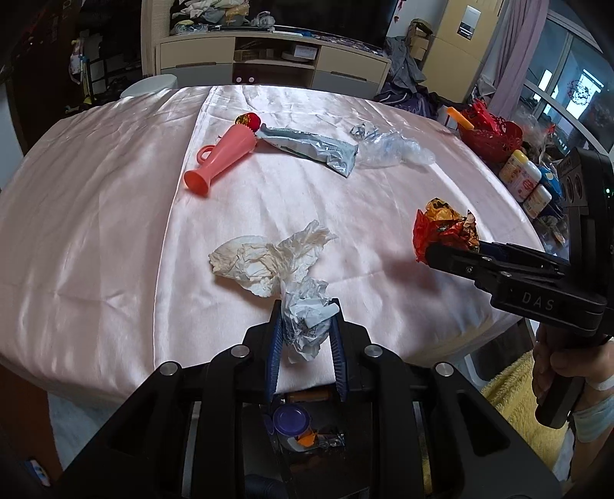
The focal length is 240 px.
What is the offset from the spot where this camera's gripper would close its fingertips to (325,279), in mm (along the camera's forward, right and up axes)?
(50, 13, 10)

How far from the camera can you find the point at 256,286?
15.1 centimetres

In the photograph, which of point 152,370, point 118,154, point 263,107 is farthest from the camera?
point 263,107

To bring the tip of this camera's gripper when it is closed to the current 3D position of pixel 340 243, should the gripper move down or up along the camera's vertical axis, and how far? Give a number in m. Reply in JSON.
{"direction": "up", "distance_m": 0.038}

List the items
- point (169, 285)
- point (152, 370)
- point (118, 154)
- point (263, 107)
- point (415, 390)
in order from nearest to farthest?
point (415, 390)
point (152, 370)
point (169, 285)
point (118, 154)
point (263, 107)

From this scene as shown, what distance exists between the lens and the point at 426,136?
0.437 metres

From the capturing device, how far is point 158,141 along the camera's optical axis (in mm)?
243

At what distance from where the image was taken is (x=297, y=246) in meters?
0.161

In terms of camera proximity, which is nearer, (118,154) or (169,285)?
(169,285)

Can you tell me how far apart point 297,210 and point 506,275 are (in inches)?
6.98

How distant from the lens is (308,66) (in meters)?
1.187

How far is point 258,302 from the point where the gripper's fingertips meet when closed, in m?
0.044

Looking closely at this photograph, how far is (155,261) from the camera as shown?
0.155m

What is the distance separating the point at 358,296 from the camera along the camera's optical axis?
0.177 meters

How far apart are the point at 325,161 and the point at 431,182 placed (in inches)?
6.68

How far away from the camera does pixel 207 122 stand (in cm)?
28.4

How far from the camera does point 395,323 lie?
0.169 meters

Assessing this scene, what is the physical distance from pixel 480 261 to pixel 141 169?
32.6 cm

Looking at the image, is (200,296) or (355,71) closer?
(200,296)

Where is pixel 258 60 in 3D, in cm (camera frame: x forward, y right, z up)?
(111.6, -31.5, 117.4)

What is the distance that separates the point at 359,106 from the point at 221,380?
0.547m

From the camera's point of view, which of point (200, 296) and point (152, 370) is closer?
point (152, 370)

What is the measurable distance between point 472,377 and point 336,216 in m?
0.720

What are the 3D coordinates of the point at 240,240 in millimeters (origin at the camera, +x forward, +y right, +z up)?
(167, -49, 5)

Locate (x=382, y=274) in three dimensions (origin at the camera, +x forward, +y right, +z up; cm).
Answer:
(19.4, 6.3, -2.3)

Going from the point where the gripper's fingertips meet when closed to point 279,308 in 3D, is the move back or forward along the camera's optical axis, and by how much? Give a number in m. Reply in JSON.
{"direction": "back", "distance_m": 0.020}

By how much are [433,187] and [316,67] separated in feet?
4.473
